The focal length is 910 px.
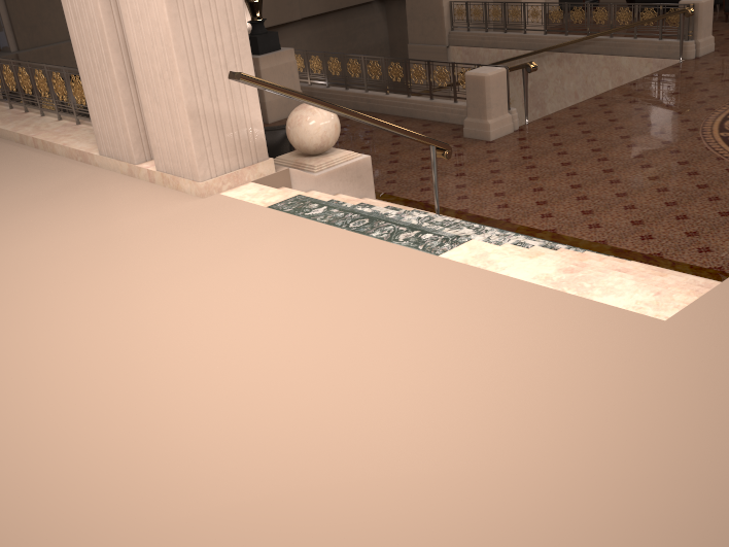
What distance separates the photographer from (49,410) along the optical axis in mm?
4446

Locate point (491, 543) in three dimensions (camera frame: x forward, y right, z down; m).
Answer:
(3.20, 0.46, 0.97)

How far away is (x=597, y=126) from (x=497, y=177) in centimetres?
214

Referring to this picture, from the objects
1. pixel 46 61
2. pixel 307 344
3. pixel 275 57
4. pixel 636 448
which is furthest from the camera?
pixel 46 61

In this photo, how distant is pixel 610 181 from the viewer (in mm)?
9507

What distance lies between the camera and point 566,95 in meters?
16.0

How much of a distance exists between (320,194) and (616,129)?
4854mm

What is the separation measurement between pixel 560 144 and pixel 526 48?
599 cm

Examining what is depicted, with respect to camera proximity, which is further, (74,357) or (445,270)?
(445,270)

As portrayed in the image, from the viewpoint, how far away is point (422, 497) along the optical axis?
137 inches

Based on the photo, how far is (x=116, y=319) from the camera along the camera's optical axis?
5360mm

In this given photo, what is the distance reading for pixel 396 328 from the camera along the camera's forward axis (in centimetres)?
485

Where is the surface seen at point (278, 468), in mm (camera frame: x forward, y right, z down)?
(3776, -363, 821)

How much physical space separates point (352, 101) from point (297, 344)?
9.42 metres

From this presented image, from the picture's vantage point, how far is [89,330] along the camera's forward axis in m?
5.27

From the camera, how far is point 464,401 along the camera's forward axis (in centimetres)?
410

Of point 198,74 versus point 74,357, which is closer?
point 74,357

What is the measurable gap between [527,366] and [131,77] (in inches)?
196

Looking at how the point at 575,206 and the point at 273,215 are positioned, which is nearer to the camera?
the point at 273,215

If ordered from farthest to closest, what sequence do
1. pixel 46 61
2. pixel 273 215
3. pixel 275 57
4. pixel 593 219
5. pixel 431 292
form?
pixel 46 61 → pixel 275 57 → pixel 593 219 → pixel 273 215 → pixel 431 292

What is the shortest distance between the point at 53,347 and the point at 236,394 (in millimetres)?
1363

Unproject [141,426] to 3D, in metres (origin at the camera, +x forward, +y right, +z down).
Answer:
(4.21, -1.05, 0.72)

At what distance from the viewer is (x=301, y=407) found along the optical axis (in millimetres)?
4209
